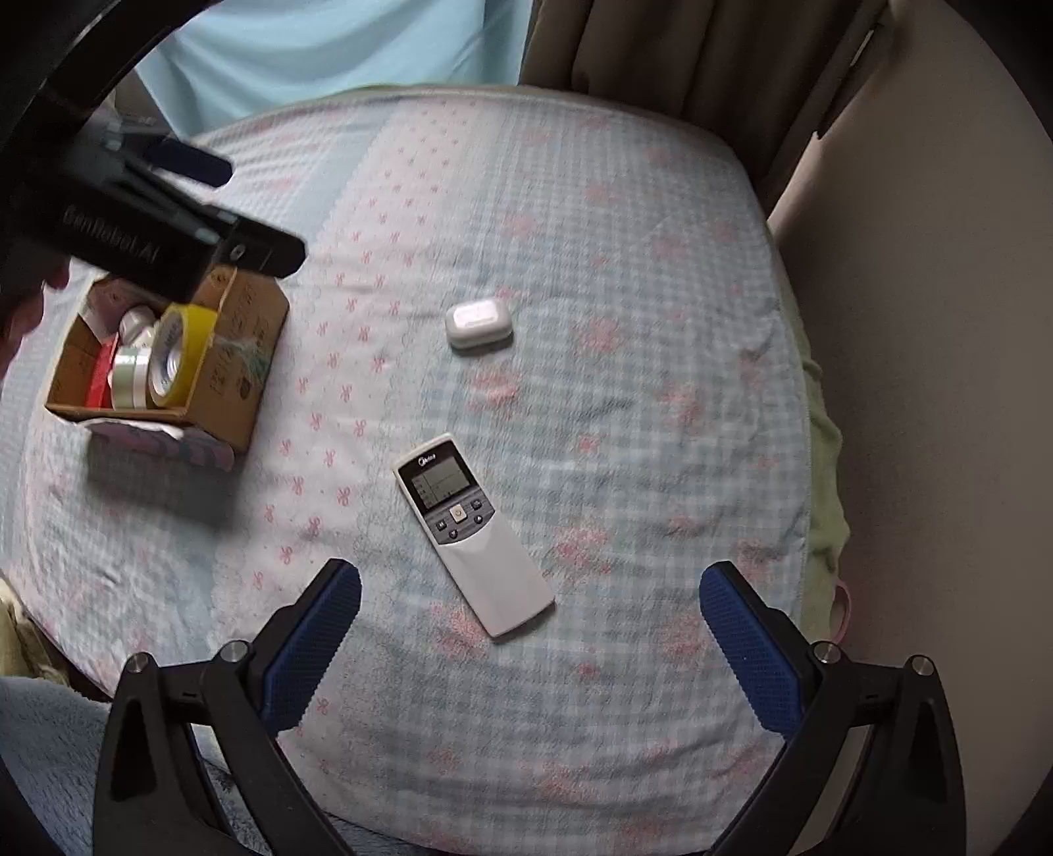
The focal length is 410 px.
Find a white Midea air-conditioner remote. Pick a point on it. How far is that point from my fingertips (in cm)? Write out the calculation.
Where the fingertips would meet: at (531, 556), depth ~ 12.9 cm
White Midea air-conditioner remote: at (480, 551), depth ~ 29.1 cm
Ahead = object depth - fingertip depth = 29.1 - 12.9 = 16.2 cm
Right of the fingertips ~ -3.6 cm
Down from the fingertips ~ 4.2 cm
Total distance = sqrt(ahead**2 + right**2 + down**2) = sqrt(16.2**2 + (-3.6)**2 + 4.2**2) = 17.1 cm
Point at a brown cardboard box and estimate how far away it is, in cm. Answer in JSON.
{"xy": [217, 417], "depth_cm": 24.6}
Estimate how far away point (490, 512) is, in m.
0.30
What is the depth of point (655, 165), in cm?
49.3
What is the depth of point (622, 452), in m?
0.34
